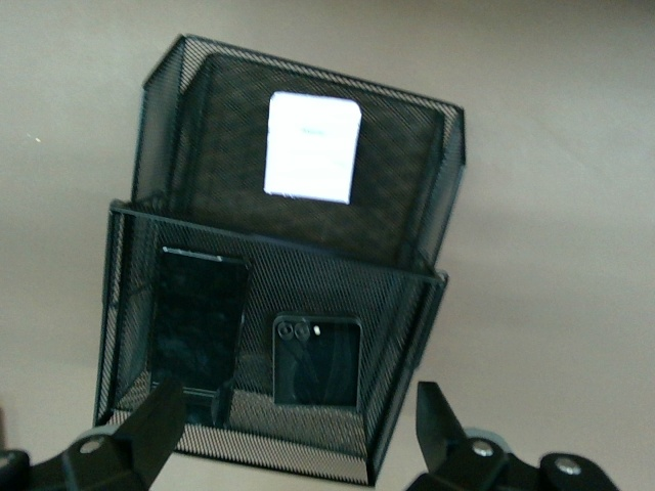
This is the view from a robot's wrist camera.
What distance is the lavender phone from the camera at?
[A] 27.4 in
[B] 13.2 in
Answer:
B
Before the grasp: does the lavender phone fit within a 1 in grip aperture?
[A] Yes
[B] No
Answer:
B
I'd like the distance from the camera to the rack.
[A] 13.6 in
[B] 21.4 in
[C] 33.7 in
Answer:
A
